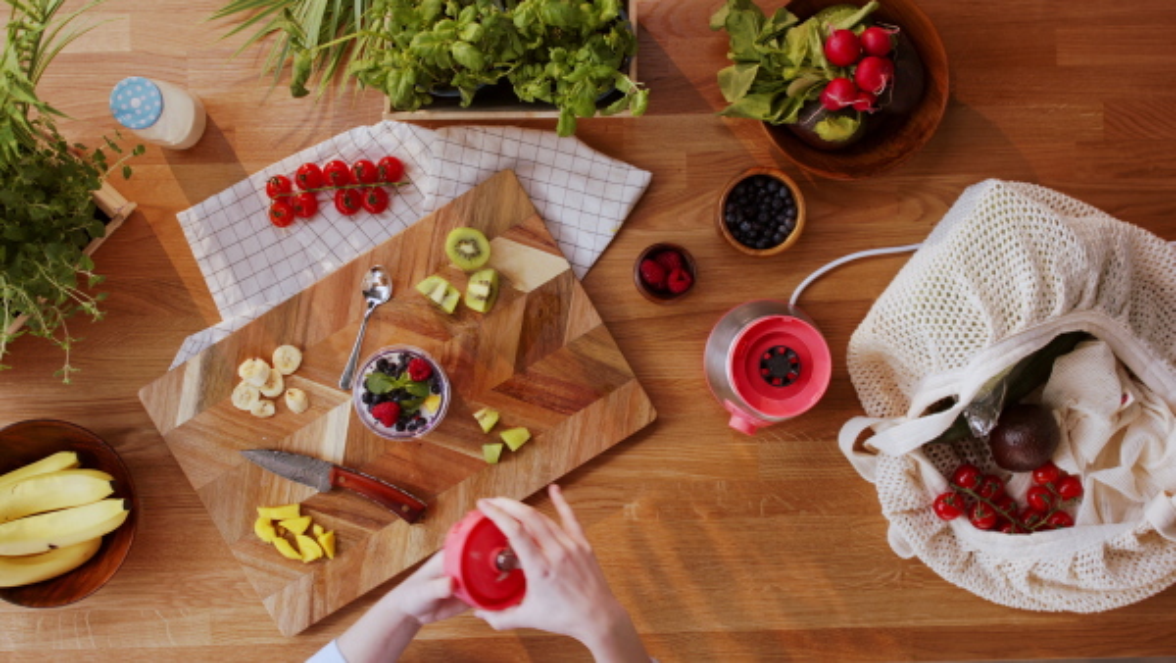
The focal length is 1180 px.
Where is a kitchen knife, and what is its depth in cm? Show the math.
Pixel: (338, 479)
Opposite edges: (242, 452), (424, 509)
Size in the image = sqrt((424 - 242)^2 + (509 - 452)^2) = 191 px
Real size: about 19.8 cm
Distance = focal length * real size / size in the image = 1180 * 19.8 / 191 = 122.3 cm
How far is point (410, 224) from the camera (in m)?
1.263
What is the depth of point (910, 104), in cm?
116.8
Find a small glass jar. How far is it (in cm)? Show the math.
Pixel: (157, 112)
Opposite edges: (110, 93), (202, 130)
Size in the image = sqrt((202 - 110)^2 + (130 - 93)^2) = 99 px
Real size: about 10.2 cm
Distance = focal length * real size / size in the image = 1180 * 10.2 / 99 = 121.6 cm
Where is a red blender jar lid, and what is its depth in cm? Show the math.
Pixel: (483, 563)
Opposite edges: (459, 520), (504, 607)
Size in the image = sqrt((504 - 459)^2 + (607 - 520)^2) = 98 px
Real size: about 8.6 cm
Distance = focal length * real size / size in the image = 1180 * 8.6 / 98 = 103.6 cm
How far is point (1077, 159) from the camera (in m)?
1.253
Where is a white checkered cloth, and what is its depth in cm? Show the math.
Pixel: (432, 177)
Opposite edges: (196, 255), (647, 173)
Size in the image = sqrt((647 - 196)^2 + (255 - 173)^2) = 458 px
Real size: about 48.8 cm
Distance = focal length * real size / size in the image = 1180 * 48.8 / 458 = 125.7 cm
